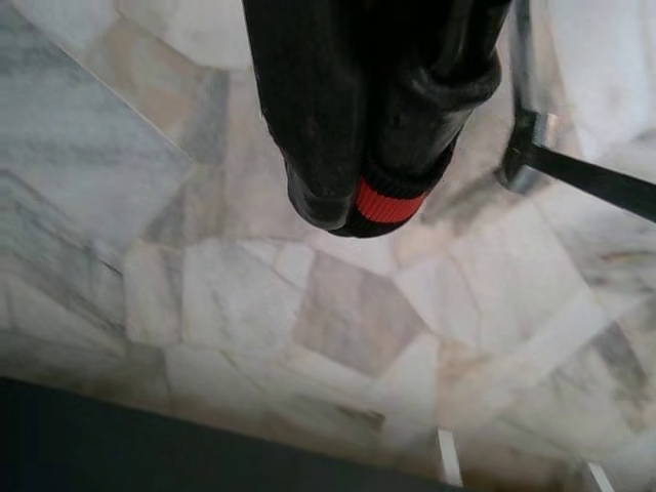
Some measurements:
Report the depth value at point (77, 197). No need to be exact.
Answer:
It's about 81 centimetres away.
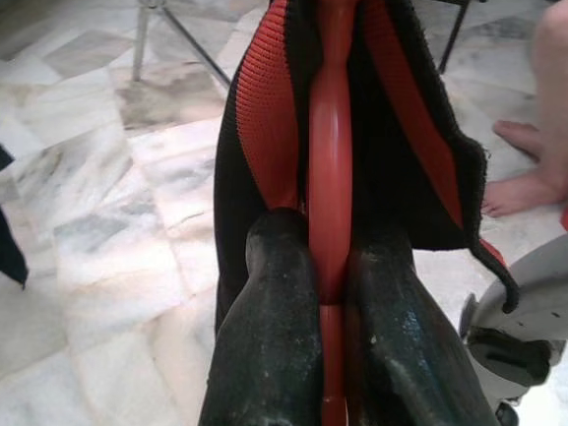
Report the depth value at point (529, 381). No need to be exact.
Answer:
It's about 37 centimetres away.
